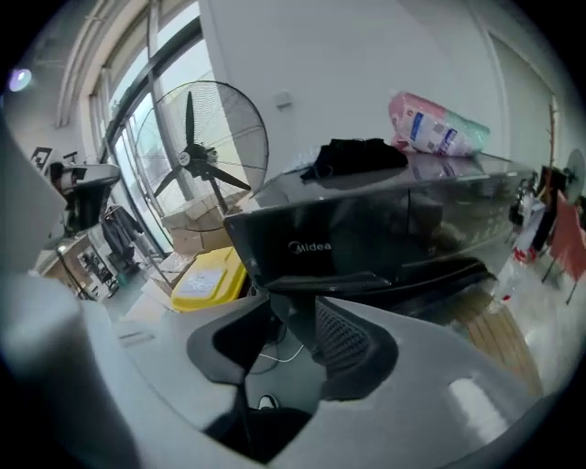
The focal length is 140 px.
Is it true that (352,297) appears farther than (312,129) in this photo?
No

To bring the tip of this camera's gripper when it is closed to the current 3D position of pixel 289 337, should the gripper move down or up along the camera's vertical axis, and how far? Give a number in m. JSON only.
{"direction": "down", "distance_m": 0.601}

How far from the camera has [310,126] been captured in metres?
0.67

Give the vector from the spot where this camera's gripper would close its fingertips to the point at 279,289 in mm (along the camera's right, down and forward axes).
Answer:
(-12, 33, 87)

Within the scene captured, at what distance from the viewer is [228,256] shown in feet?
2.13

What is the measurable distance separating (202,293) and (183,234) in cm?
79.7

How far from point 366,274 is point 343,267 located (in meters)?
0.03

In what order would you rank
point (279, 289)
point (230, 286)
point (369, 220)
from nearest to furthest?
point (369, 220) < point (279, 289) < point (230, 286)

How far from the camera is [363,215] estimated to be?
0.12 metres

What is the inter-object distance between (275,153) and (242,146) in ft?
0.84

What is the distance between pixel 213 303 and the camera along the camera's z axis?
1.385 ft

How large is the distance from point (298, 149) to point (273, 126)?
201mm

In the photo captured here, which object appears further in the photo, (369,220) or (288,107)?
(288,107)

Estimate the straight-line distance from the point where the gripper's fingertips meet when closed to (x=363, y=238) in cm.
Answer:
9.1

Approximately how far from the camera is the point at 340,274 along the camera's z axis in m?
0.15

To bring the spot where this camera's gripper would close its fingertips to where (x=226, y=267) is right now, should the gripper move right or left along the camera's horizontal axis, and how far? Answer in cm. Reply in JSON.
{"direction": "left", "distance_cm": 28.3}

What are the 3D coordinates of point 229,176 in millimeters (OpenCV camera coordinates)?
(-309, -267, 615)

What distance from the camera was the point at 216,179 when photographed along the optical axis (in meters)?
0.63

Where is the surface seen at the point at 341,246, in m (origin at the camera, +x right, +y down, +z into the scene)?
(0.050, 0.016, 0.135)

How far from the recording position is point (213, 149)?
57.3 centimetres

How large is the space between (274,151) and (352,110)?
1.681ft

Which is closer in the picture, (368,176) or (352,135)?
(368,176)

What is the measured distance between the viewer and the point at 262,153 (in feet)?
1.87

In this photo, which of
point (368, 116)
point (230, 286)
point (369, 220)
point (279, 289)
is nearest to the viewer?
point (369, 220)

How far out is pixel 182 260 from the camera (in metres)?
0.90

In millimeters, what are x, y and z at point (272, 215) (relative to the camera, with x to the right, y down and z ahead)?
(-21, -16, 139)

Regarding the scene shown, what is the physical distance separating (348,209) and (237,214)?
0.391 feet
